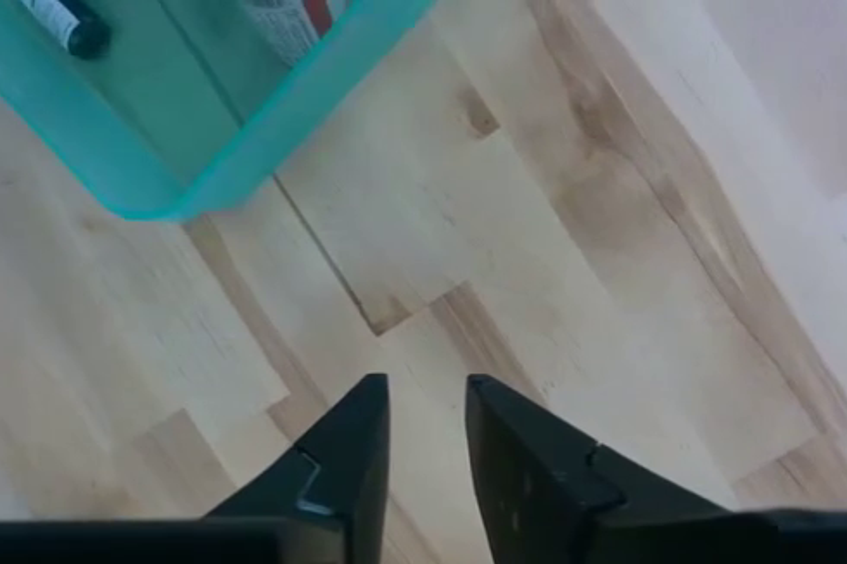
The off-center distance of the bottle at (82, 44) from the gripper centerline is 13.4 centimeters to the left.
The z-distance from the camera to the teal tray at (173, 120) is 23.3 centimeters.
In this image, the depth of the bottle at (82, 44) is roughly 22.7 centimeters.
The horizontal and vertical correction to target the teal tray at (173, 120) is 9.9 centimeters to the left and 4.7 centimeters up.
